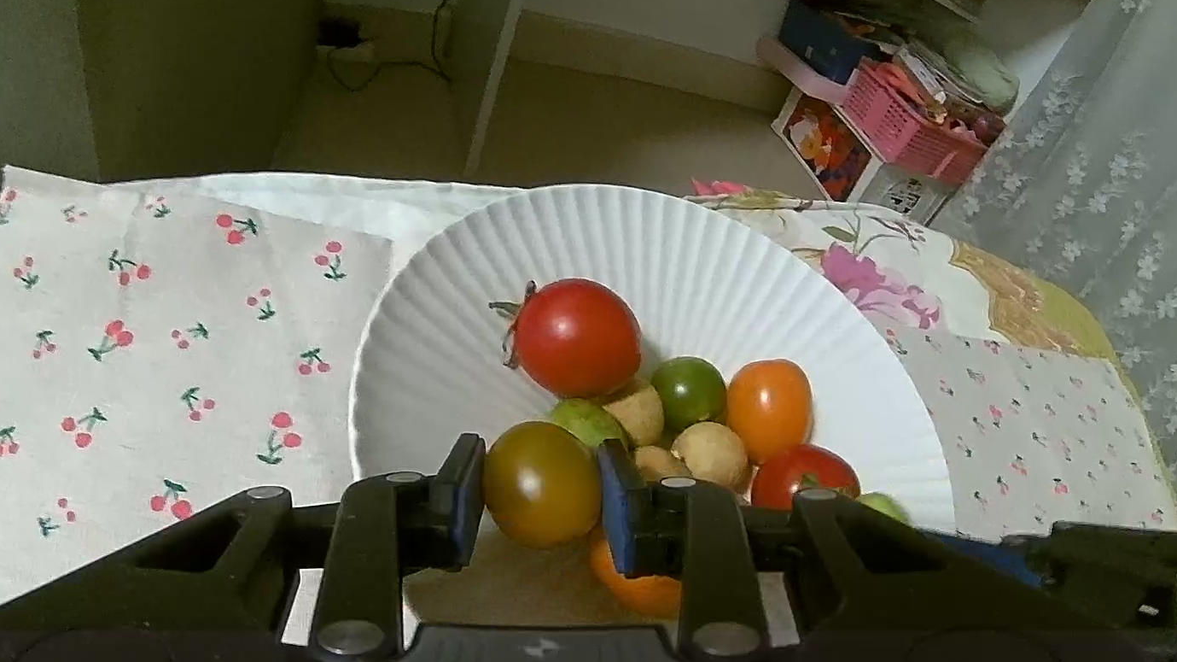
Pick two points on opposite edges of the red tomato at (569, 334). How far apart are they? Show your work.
True size ≈ 3.7 cm
Edges: (555, 281), (587, 399)
Size in the image = sqrt((587 - 555)^2 + (399 - 281)^2) = 122 px
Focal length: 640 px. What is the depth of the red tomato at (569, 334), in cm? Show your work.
Depth = focal length * true size / size in the image = 640 * 3.7 / 122 = 19.4 cm
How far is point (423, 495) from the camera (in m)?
0.11
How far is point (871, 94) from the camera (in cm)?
98.5
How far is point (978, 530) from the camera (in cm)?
24.6
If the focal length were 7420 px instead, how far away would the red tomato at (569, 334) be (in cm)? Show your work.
Depth = focal length * true size / size in the image = 7420 * 3.7 / 122 = 225.0 cm
